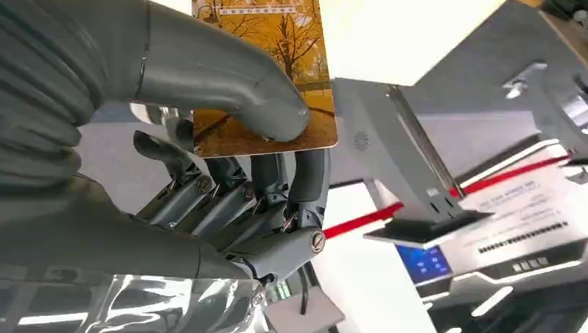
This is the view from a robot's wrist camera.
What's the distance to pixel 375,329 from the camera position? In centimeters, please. 292.0 cm
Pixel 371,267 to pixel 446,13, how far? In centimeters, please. 308.5 cm
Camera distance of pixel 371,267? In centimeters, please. 322.8 cm
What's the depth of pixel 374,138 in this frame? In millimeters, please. 1378 mm
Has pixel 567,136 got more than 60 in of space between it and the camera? Yes
